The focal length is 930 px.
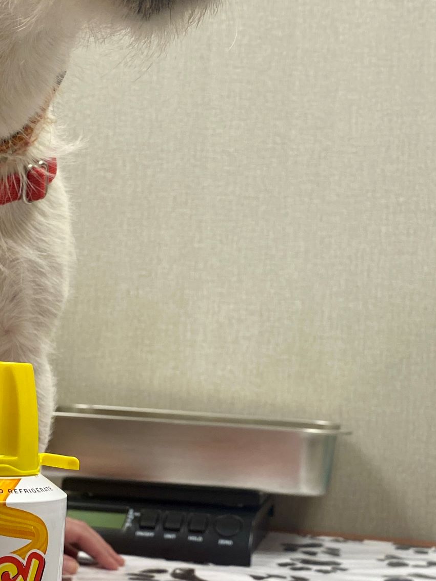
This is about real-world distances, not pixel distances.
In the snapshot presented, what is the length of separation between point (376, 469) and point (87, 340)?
0.58 meters

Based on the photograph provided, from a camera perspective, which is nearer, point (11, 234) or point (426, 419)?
point (11, 234)

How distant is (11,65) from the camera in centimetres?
76

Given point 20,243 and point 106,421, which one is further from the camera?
point 106,421

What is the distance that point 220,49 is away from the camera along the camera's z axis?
67.6 inches

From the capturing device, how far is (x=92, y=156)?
5.80 feet

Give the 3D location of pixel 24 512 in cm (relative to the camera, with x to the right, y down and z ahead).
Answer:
(-8, 9, 37)

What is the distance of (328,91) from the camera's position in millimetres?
1679

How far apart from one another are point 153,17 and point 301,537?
1.03 metres

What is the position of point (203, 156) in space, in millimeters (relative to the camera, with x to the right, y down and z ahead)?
(-27, -246, 1717)

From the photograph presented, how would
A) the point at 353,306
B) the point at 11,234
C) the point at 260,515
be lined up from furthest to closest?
1. the point at 353,306
2. the point at 260,515
3. the point at 11,234

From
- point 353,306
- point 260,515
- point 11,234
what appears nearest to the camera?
point 11,234

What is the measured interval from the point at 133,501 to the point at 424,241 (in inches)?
26.8

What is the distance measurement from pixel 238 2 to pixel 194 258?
0.47 metres

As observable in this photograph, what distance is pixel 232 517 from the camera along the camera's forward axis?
4.33 ft

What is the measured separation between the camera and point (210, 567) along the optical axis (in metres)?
1.25

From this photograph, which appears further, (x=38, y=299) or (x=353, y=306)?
(x=353, y=306)

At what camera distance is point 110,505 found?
1.40m

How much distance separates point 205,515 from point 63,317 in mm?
579

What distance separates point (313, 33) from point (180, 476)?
833 millimetres

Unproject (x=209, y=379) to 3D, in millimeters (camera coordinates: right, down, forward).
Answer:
(-16, 164, 1686)

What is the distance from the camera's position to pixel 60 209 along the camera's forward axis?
2.93 feet

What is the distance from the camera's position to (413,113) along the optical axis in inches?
65.0
